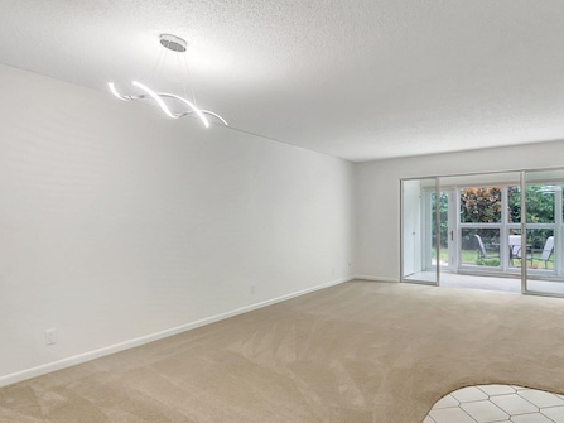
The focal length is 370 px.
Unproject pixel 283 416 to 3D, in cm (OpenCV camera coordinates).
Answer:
(1, 132, 239)

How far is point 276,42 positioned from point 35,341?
3.08 m

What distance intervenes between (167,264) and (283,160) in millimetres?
2564

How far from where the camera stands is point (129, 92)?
149 inches

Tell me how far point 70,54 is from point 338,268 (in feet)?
18.6

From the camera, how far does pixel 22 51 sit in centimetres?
288

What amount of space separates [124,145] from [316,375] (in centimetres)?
288

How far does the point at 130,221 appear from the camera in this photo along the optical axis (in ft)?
12.8

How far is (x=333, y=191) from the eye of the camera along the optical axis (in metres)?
7.14

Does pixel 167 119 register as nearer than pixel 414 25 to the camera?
No

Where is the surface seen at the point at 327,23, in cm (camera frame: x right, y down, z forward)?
(29, -119, 233)

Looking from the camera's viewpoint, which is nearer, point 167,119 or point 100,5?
point 100,5

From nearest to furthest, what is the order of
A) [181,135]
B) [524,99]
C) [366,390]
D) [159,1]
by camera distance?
[159,1] < [366,390] < [524,99] < [181,135]

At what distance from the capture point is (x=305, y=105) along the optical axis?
4.03 m

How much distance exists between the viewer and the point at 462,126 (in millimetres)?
4751

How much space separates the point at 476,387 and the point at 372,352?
98 centimetres

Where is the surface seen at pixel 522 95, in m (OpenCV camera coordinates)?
(2.41, -1.16, 3.54)

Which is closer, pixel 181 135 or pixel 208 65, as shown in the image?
pixel 208 65

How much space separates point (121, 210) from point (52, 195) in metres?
0.63

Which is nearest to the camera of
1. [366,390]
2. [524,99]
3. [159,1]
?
[159,1]

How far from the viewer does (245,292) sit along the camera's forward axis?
5193mm

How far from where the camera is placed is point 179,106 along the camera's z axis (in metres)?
4.17

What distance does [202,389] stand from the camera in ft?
9.27
